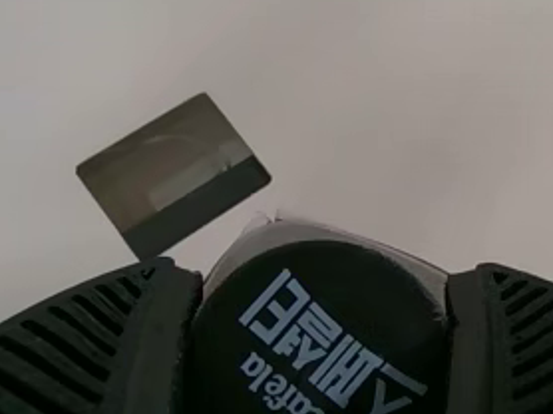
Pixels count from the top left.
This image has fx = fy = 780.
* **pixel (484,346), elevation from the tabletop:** 18.9 centimeters
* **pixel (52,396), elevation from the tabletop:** 19.3 centimeters
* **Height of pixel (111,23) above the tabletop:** 0.0 centimeters
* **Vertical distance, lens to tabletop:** 28.7 centimeters
